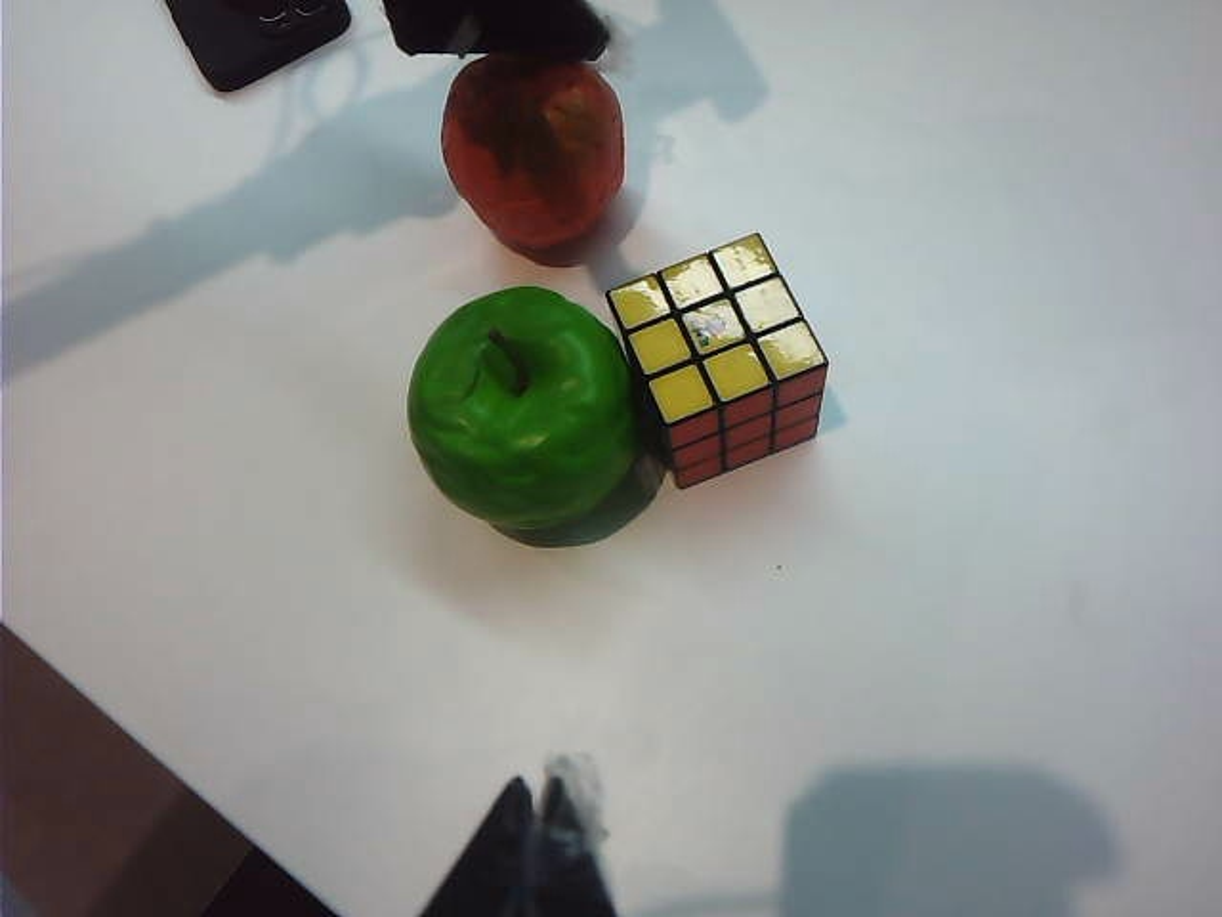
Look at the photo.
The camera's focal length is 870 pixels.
<question>With the gripper opened to 10 cm, will the green apple located at (520,405) fit between the fingers?
[A] Yes
[B] No</question>
<answer>[A]</answer>
<question>Of the two, the wrinkled orange-red fruit located at (531,151) and the green apple located at (520,405), which one is farther back?
[A] the wrinkled orange-red fruit
[B] the green apple</question>
<answer>[A]</answer>
<question>What depth does the camera see the black phone located at (254,29) at?
[A] 87.9 cm
[B] 43.6 cm</question>
<answer>[B]</answer>
<question>Next, the distance between the wrinkled orange-red fruit located at (531,151) and the green apple located at (520,405).
[A] 6.0 cm
[B] 10.5 cm</question>
<answer>[B]</answer>
